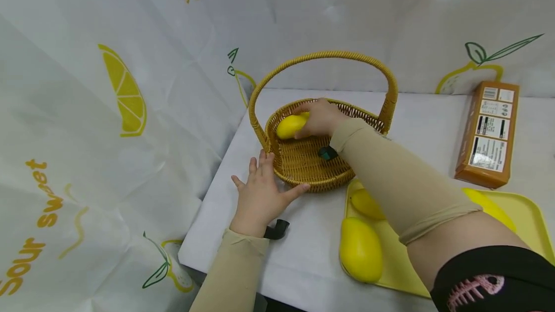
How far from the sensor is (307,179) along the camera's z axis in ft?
1.760

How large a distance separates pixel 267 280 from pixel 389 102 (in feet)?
1.415

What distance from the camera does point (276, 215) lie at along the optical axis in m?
0.423

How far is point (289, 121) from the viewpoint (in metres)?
0.578

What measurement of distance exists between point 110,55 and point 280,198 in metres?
0.347

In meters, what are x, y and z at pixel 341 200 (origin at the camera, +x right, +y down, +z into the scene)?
(0.134, 0.105, 0.506)

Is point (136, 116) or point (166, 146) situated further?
point (166, 146)

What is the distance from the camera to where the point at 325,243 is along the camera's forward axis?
1.520ft

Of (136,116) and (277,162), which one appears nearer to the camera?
(136,116)

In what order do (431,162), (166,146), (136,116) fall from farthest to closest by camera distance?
1. (431,162)
2. (166,146)
3. (136,116)

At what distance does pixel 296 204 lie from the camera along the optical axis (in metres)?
0.518

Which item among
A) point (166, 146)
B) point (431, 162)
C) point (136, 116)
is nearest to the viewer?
point (136, 116)

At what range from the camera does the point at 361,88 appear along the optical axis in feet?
2.174

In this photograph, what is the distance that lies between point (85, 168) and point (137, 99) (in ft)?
0.414

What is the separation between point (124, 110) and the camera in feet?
0.957

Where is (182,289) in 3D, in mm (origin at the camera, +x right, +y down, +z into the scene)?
(-198, 309, 457)

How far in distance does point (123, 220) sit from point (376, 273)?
1.370ft

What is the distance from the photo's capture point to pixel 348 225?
0.436 meters

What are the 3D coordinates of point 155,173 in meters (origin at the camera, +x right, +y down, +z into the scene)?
(-0.202, 0.032, 0.369)

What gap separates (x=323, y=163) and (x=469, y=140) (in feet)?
0.935

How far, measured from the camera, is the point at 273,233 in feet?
1.469

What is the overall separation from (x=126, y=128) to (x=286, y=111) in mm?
379
